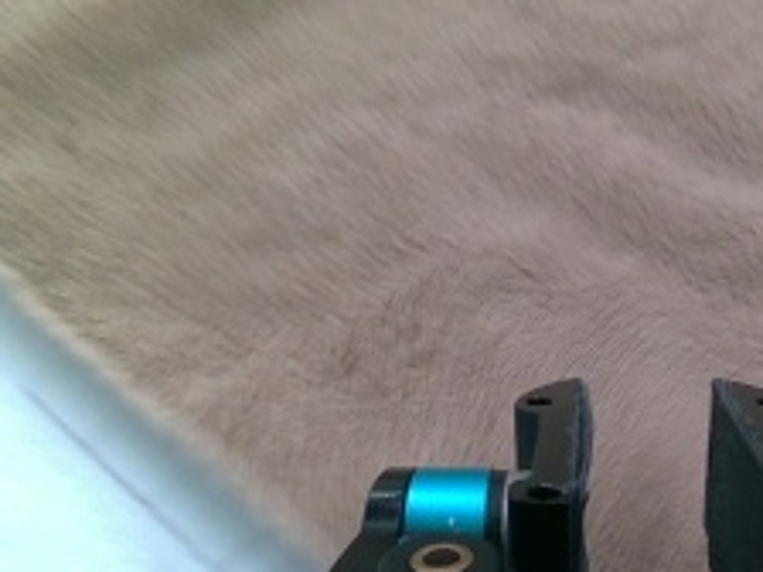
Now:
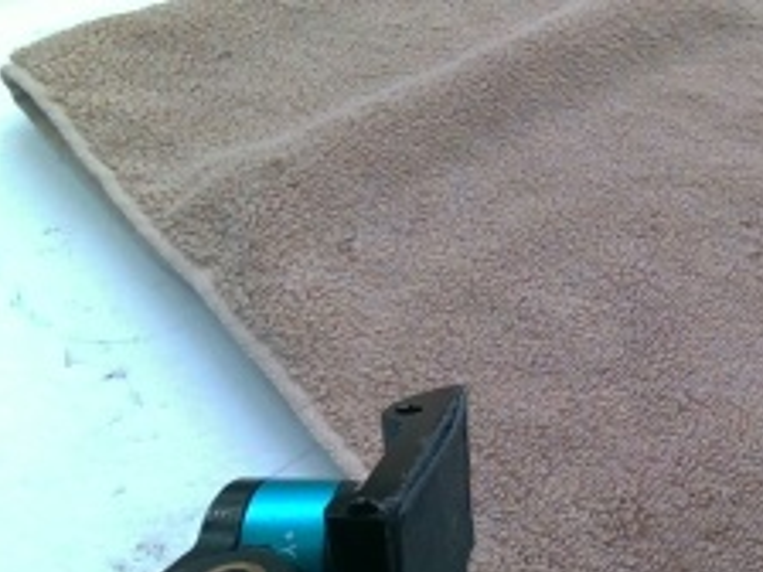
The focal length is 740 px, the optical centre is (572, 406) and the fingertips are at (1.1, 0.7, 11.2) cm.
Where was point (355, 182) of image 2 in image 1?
[76, 75]
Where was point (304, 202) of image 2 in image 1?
[21, 101]
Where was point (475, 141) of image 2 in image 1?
[208, 27]
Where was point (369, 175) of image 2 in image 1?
[90, 66]
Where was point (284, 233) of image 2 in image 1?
out of view
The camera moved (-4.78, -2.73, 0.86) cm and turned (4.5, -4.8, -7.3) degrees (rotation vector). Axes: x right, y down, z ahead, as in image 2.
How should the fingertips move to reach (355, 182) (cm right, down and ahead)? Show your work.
Same point in image 1: (76, 75)
Lens distortion: small
With the camera's turn undone = (76, 75) rotated by (-4.5, 4.8, 7.3) degrees = (213, 105)
Disparity in x = 213 - 355 = -142 px
Pixels from centre = 213 - 572 = -359 px
Depth = (focal length · move right - pixels from centre · move ahead) / disparity = (740 · (-4.78) - (-359) · 0.86) / (-142) = (-3537.2 - (-308.74)) / (-142) = -3228.46 / (-142) = 22.7 cm
Right of the camera = (x - centre x) · depth / focal length = (355 - 572) · 22.7 / 740 = -6.7 cm
Down from the camera = (y - centre y) · depth / focal length = (182 - 406) · 22.7 / 740 = -6.9 cm
From the fingertips = (right, down, depth) - fingertips = (-6.7, -6.9, 22.7) - (1.1, 0.7, 11.2) = (-7.8, -7.6, 11.5) cm
If I closed now, would that point be between the fingertips? no
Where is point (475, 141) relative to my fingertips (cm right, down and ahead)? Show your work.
Same point in image 1: (208, 27)
Lens distortion: small
With the camera's turn undone = (208, 27) rotated by (-4.5, 4.8, 7.3) degrees = (337, 73)
Disparity in x = 337 - 475 = -138 px
Pixels from centre = 337 - 572 = -235 px
Depth = (focal length · move right - pixels from centre · move ahead) / disparity = (740 · (-4.78) - (-235) · 0.86) / (-138) = (-3537.2 - (-202.1)) / (-138) = -3335.1 / (-138) = 24.2 cm
Right of the camera = (x - centre x) · depth / focal length = (475 - 572) · 24.2 / 740 = -3.2 cm
Down from the camera = (y - centre y) · depth / focal length = (141 - 406) · 24.2 / 740 = -8.7 cm
From the fingertips = (right, down, depth) - fingertips = (-3.2, -8.7, 24.2) - (1.1, 0.7, 11.2) = (-4.3, -9.4, 13.0) cm
If I closed now, would that point be between the fingertips? no
